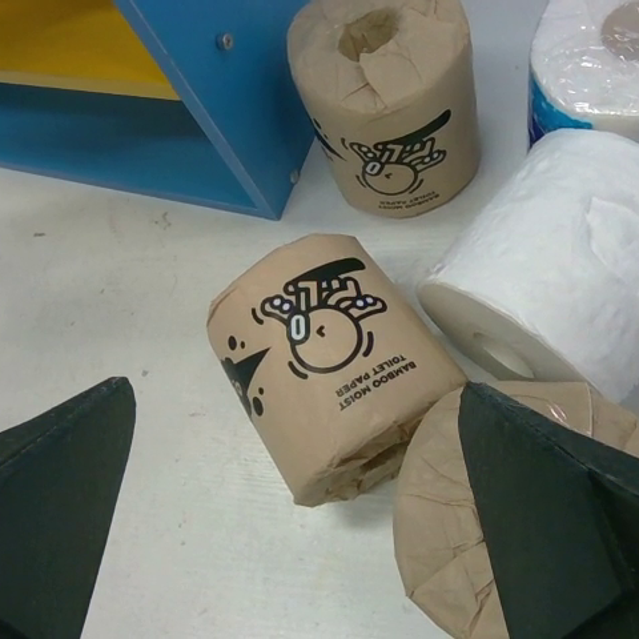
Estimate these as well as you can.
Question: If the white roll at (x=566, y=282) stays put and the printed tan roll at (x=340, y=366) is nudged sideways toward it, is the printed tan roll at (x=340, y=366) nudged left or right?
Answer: right

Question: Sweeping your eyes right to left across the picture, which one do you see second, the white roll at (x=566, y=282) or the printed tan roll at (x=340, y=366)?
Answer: the printed tan roll

